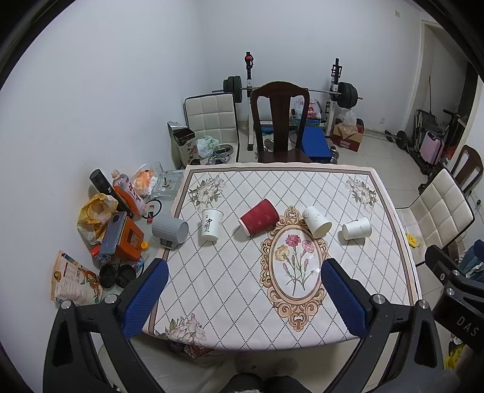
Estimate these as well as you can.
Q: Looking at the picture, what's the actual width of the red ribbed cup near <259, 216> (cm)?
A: roughly 11.3 centimetres
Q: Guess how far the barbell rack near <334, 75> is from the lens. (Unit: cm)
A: Somewhere near 152.3 centimetres.
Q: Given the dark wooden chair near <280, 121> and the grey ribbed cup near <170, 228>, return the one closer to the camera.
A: That would be the grey ribbed cup.
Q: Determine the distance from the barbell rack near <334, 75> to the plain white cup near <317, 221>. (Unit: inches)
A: About 77.5 inches, straight-line.
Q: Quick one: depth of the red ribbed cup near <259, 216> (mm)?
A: Roughly 550 millimetres from the viewpoint.
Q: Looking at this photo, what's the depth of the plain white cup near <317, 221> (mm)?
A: The depth is 527 millimetres.
